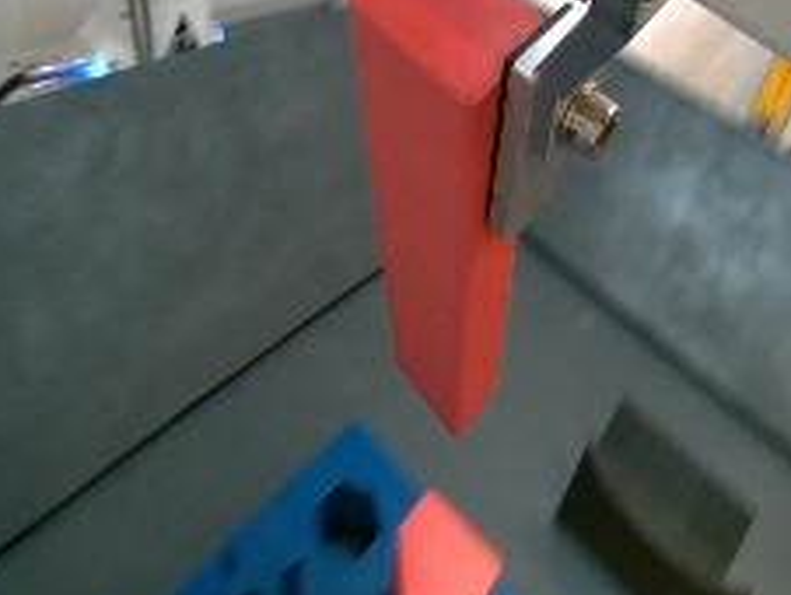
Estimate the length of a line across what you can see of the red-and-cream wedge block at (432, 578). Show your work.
Real size: about 5.7 cm
Opposite edges: (392, 575), (496, 584)
Apparent size = sqrt((496 - 392)^2 + (584 - 575)^2) = 104 px
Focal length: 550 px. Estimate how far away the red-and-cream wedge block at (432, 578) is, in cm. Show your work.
Depth = focal length * real size / apparent size = 550 * 5.7 / 104 = 30.1 cm
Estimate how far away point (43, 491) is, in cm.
37.2
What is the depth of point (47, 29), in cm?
78.4
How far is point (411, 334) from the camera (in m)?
0.200
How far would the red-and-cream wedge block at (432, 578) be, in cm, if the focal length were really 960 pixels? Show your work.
Depth = focal length * real size / apparent size = 960 * 5.7 / 104 = 52.6 cm
